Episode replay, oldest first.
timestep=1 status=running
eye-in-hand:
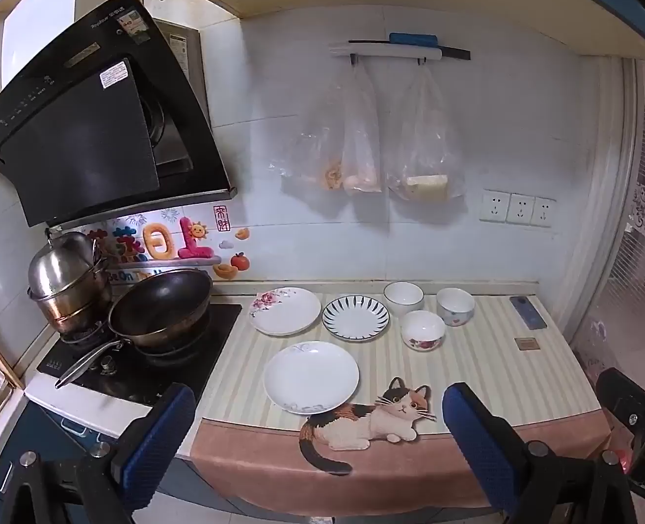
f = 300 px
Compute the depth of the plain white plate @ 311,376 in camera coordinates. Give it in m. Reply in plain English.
Roughly 0.659 metres.
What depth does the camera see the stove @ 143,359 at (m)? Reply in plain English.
I'd say 0.706 metres.
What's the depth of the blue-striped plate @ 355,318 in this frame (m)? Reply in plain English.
Its depth is about 0.833 metres.
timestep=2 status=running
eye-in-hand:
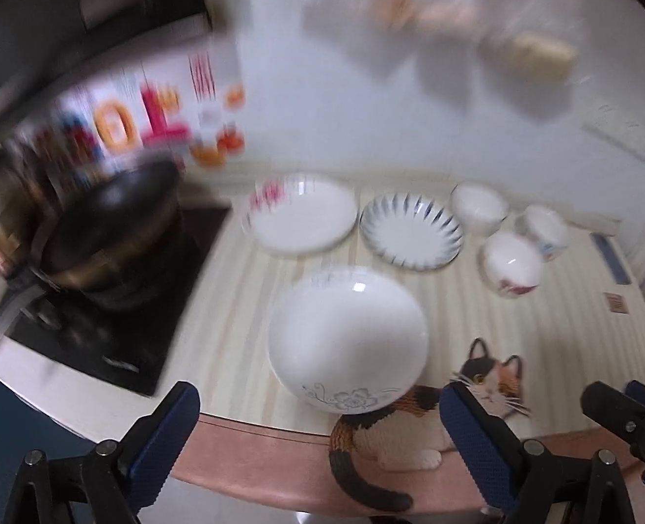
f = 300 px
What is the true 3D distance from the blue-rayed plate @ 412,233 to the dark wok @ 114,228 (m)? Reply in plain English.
About 0.566 metres apart.
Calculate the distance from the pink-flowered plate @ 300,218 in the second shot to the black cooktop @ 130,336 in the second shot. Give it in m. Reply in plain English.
Estimated: 0.372 metres.
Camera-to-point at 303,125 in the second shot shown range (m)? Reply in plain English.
0.538 metres or so.
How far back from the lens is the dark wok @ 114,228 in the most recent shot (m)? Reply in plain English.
It's roughly 0.480 metres from the lens.
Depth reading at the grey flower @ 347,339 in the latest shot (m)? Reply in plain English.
Estimated at 0.402 metres.
